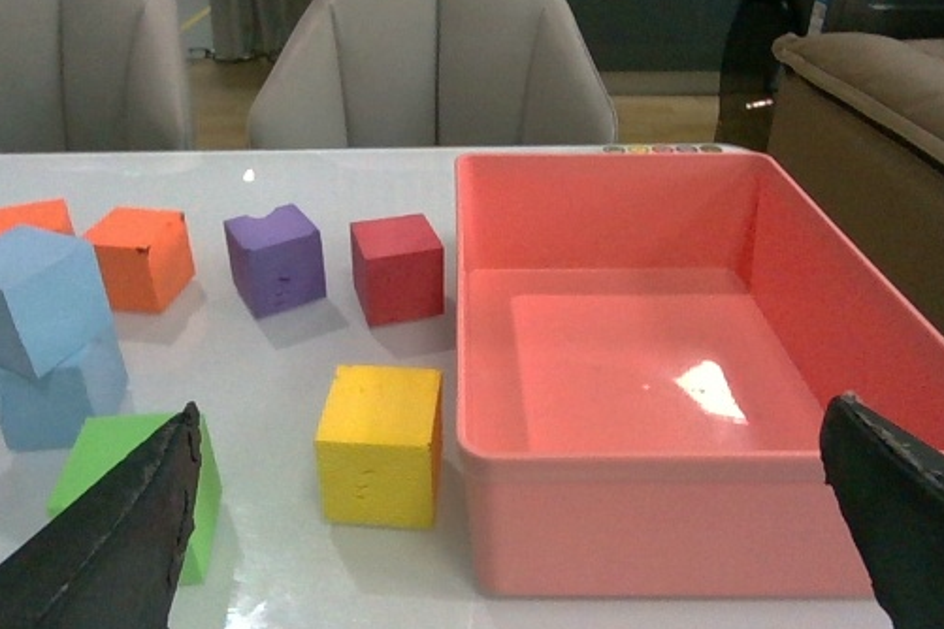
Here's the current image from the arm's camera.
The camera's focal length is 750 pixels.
* **the blue block at (27, 302) left or right of hand:** Left
* **remaining stroke from the gripper tips to the blue block at (27, 302):** 26.5 cm
